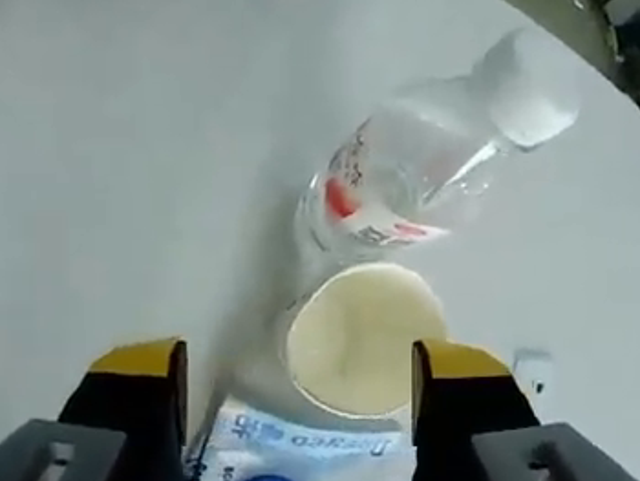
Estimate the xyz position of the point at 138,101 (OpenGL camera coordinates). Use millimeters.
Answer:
(-119, 87, -219)

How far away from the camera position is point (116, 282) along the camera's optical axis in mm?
194

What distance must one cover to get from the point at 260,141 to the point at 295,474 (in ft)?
0.69

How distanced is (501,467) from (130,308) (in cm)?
19.3

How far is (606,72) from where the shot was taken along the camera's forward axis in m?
2.07

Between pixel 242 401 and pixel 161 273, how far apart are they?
86mm

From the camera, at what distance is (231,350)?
209mm

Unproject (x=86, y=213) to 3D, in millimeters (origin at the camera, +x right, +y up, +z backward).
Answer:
(-135, 11, -195)

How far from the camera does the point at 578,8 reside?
89.35 inches

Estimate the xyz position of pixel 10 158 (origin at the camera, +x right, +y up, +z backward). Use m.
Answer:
(-0.194, 0.042, -0.180)

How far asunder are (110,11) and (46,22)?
0.05 meters

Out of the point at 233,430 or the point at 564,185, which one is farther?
the point at 564,185

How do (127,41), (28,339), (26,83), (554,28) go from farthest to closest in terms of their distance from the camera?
1. (554,28)
2. (127,41)
3. (26,83)
4. (28,339)

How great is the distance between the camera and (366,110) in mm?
278

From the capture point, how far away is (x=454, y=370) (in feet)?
0.32

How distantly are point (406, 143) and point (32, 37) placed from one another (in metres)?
0.28

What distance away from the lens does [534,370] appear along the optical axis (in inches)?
11.04

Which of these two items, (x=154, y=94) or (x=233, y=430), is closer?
(x=233, y=430)

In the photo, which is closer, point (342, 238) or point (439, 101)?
point (439, 101)

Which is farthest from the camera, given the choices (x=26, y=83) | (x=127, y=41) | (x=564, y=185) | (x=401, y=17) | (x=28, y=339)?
(x=564, y=185)

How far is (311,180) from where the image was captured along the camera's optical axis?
0.819 feet

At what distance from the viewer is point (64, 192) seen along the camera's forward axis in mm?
192

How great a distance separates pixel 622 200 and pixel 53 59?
0.63m
